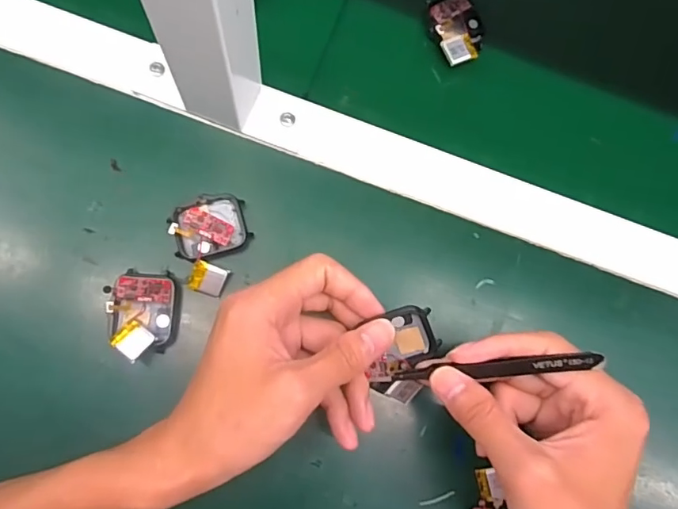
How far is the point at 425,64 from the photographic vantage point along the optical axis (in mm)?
381

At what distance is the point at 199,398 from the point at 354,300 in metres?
0.095

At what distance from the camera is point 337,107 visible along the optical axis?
359 mm

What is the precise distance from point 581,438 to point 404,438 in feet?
0.367

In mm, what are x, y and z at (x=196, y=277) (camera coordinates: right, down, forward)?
(-87, 14, 309)

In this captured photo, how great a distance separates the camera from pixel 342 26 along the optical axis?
0.376m

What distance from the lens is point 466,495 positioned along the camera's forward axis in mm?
310

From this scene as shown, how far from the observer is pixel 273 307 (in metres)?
0.253

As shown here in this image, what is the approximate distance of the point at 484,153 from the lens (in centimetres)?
36.4

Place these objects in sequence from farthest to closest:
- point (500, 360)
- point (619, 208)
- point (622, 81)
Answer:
point (622, 81) → point (619, 208) → point (500, 360)

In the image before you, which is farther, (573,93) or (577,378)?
(573,93)

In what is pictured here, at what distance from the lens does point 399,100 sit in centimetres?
36.8

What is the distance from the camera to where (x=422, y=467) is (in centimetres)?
31.5

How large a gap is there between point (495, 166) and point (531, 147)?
3.2cm

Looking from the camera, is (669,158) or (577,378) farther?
(669,158)

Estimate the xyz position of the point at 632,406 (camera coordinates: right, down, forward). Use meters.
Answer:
(0.141, 0.073, 0.243)

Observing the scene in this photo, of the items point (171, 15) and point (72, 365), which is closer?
point (171, 15)

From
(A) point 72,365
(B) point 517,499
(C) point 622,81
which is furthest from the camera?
(C) point 622,81

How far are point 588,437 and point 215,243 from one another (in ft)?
0.752

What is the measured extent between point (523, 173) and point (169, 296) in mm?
259

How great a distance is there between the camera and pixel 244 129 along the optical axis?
1.112 feet

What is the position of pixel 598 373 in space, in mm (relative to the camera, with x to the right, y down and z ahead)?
(128, 59, 249)

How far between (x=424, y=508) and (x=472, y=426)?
8.9cm
